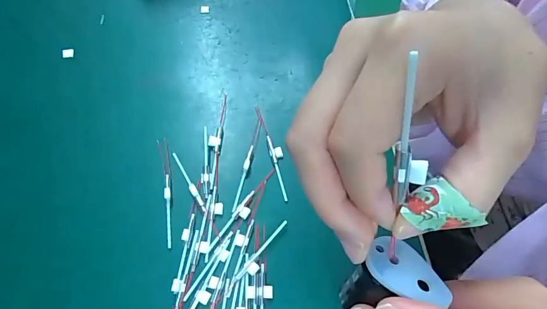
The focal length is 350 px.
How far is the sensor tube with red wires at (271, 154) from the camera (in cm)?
30.8
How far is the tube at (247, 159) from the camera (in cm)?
30.2
